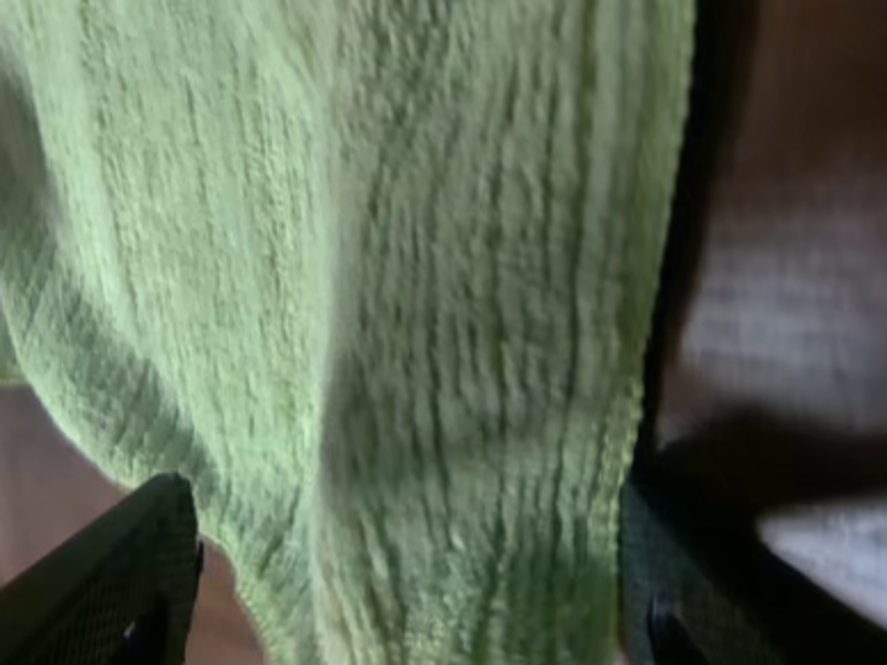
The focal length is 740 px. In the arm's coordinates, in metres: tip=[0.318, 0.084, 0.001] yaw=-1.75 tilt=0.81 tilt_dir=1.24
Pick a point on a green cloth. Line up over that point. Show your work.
Green cloth: at (334, 49)
Where the gripper would land: (466, 486)
Offset right in the image ≈ -0.030 m
Offset up in the image ≈ 0.058 m
Image right, in the arm's axes = (cos(yaw), sin(yaw)) = (cos(-1.75), sin(-1.75)) = (-0.178, -0.984)
Image up, in the arm's axes = (-sin(yaw), cos(yaw)) = (0.984, -0.178)
Move = offset right · image right + offset up · image up = -0.030 · (-0.178, -0.984) + 0.058 · (0.984, -0.178) = (0.062, 0.019) m
Target = tip + move = (0.318, 0.084) + (0.062, 0.019) = (0.380, 0.103) m
Distance to move = √(0.062² + 0.019²) = 0.065 m
Lined up already (within 0.02 m)? 0.065 ≥ 0.02, so no
